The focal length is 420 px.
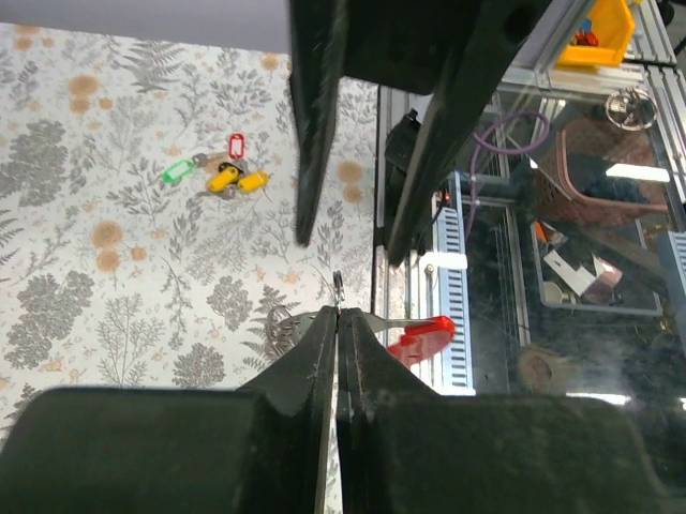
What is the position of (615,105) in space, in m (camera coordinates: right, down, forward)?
(0.497, -0.290, 0.757)

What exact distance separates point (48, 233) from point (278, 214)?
310mm

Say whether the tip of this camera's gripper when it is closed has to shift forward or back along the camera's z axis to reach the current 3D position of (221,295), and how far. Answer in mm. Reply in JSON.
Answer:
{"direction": "forward", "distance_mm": 398}

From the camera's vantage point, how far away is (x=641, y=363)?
0.567m

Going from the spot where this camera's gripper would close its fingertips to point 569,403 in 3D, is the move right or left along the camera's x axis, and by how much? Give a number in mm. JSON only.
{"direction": "right", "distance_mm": 22}

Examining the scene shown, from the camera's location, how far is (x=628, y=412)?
21.17 inches

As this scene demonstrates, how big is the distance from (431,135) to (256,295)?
17.99 inches

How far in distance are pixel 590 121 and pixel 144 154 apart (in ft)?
2.488

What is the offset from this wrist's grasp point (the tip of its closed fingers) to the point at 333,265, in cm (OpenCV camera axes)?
(-1.3, -1.5, 43.1)

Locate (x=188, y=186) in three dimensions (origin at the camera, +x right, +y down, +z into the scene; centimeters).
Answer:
(-23.0, -11.1, 60.6)

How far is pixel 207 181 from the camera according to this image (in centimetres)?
61.4

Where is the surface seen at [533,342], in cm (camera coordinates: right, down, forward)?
(25.5, 10.8, 56.4)

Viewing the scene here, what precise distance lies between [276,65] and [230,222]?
314 millimetres

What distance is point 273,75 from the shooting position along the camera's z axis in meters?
0.708

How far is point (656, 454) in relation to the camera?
0.521m

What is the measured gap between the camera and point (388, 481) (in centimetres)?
3.0

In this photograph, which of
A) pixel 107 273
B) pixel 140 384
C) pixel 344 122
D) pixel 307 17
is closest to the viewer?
pixel 307 17

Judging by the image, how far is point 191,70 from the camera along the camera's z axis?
69.6cm

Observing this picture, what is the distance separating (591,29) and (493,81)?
919mm

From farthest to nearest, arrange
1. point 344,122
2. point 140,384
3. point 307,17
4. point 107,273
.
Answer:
1. point 344,122
2. point 107,273
3. point 140,384
4. point 307,17

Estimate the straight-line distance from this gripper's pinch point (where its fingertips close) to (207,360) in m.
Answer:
0.413

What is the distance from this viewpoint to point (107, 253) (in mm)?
555

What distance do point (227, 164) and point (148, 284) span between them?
0.685 feet

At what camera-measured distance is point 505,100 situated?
0.742 meters

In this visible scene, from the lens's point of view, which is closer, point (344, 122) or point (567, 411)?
point (567, 411)

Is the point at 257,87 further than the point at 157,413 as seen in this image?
Yes

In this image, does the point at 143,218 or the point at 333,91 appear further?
the point at 143,218
